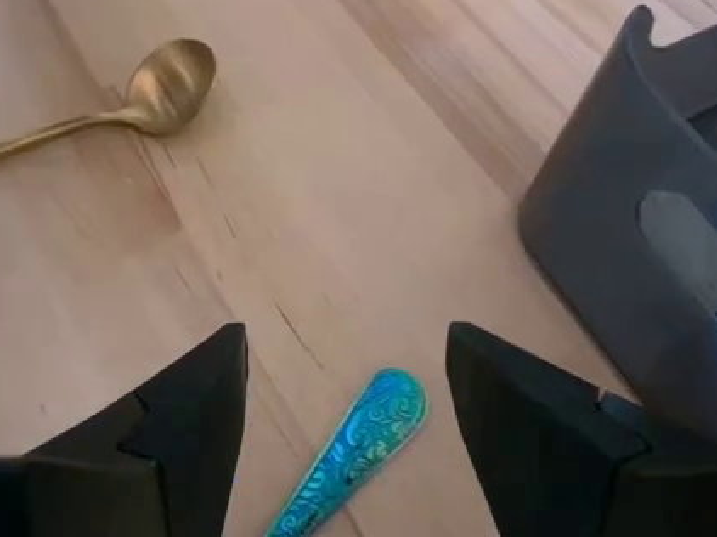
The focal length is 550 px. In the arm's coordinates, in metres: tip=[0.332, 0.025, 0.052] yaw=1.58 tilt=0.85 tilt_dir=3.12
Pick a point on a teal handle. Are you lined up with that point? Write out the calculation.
Teal handle: at (384, 417)
Where the gripper would land if lowered straight down: (329, 415)
Offset right in the picture: about 0.017 m
Offset up in the picture: about -0.001 m
Picture right, in the arm's axes = (cos(yaw), sin(yaw)) = (cos(1.58), sin(1.58)) = (-0.009, 1.000)
Picture up, in the arm's axes = (-sin(yaw), cos(yaw)) = (-1.000, -0.009)
Move = offset right * picture right + offset up * picture up = 0.017 * (-0.009, 1.000) + (-0.001) * (-1.000, -0.009) = (0.001, 0.017) m
New position = tip + move = (0.332, 0.025) + (0.001, 0.017) = (0.333, 0.042) m
Distance to move = sqrt(0.001^2 + 0.017^2) = 0.017 m
Lined up (within 0.02 m)? 0.017 < 0.02, so yes
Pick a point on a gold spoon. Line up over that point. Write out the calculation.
Gold spoon: at (169, 84)
Where the gripper would land if lowered straight down: (329, 415)
Offset right in the picture: about -0.060 m
Offset up in the picture: about 0.117 m
Picture right, in the arm's axes = (cos(yaw), sin(yaw)) = (cos(1.58), sin(1.58)) = (-0.009, 1.000)
Picture up, in the arm's axes = (-sin(yaw), cos(yaw)) = (-1.000, -0.009)
Move = offset right * picture right + offset up * picture up = -0.060 * (-0.009, 1.000) + 0.117 * (-1.000, -0.009) = (-0.116, -0.061) m
New position = tip + move = (0.332, 0.025) + (-0.116, -0.061) = (0.216, -0.036) m
Distance to move = sqrt((-0.116)^2 + (-0.061)^2) = 0.131 m
Lined up to begin with (within 0.02 m)? 0.131 >= 0.02, so no
